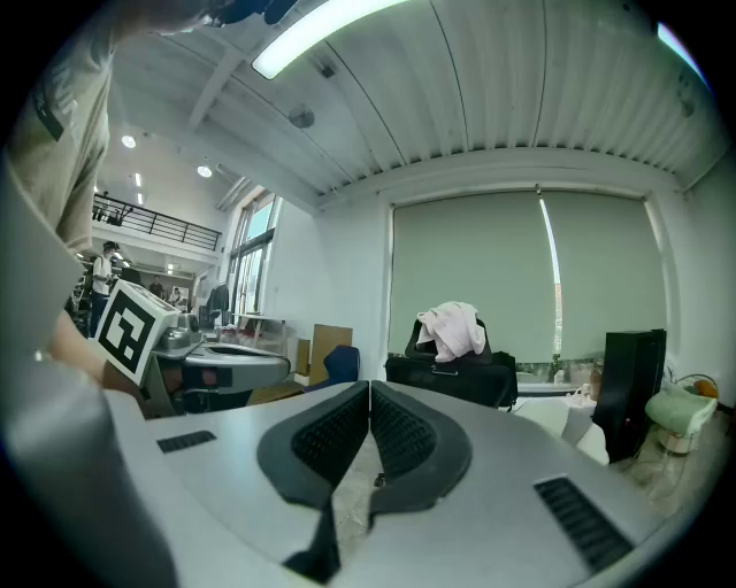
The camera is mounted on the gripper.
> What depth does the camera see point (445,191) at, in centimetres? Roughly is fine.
Relative to the camera, point (445,191) sits at a depth of 174 cm.
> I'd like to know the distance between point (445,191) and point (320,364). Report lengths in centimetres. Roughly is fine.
The real-world distance between point (445,191) and point (320,364) is approximately 260 cm.
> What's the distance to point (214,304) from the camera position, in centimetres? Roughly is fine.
From where the picture was taken, point (214,304) is about 433 cm away.
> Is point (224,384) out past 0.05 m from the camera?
yes
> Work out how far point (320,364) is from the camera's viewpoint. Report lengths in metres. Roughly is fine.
Point (320,364) appears at a camera distance of 2.08 m.
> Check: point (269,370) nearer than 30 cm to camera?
yes
